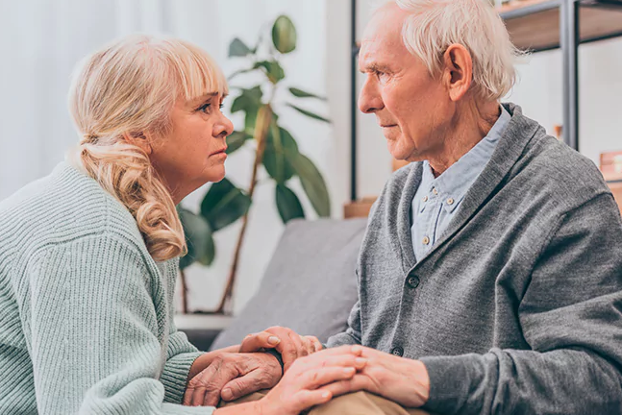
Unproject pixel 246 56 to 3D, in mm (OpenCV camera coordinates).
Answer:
(-241, -567, 3280)

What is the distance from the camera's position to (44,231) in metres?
1.27

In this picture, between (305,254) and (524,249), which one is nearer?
(524,249)

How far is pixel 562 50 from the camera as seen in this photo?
228 cm

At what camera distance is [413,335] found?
143cm

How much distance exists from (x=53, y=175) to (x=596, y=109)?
1865mm

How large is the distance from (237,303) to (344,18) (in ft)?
4.33

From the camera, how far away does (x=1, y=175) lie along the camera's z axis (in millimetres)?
2996

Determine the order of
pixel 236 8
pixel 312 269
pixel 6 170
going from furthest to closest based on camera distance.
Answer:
pixel 236 8
pixel 6 170
pixel 312 269

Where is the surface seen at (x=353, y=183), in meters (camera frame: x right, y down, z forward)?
(0.17, -0.10, 3.49)

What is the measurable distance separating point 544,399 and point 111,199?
2.26 feet

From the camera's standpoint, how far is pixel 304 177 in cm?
327

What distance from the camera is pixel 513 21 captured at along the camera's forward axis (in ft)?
8.39

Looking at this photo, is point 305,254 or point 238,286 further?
point 238,286

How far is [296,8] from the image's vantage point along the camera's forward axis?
3790 mm

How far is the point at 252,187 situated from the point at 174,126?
1783 millimetres

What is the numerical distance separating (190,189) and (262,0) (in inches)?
89.3

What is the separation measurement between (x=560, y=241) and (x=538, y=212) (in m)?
0.06

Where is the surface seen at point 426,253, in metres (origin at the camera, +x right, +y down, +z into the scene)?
(0.19, 0.07, 1.42)

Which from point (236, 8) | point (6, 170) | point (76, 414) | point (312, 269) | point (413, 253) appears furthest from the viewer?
point (236, 8)

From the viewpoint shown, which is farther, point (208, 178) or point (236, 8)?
point (236, 8)

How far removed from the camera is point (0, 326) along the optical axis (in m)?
1.30

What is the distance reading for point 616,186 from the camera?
2.11 metres
